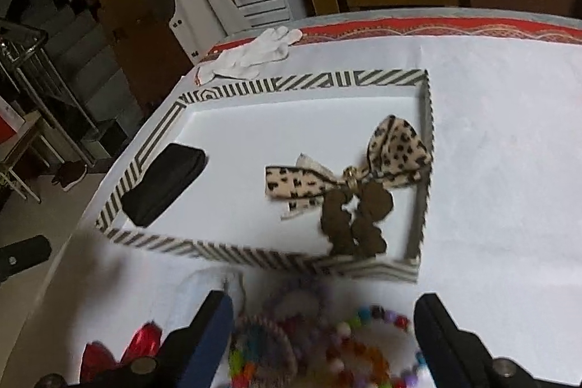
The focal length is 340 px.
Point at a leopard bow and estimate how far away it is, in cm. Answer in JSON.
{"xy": [399, 158], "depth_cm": 26.6}
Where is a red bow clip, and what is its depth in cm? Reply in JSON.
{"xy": [97, 358], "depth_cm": 24.4}
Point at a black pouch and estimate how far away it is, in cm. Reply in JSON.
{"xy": [178, 166], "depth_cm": 34.8}
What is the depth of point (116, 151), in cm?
200.2
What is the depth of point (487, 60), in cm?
38.4
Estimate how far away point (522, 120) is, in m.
0.309
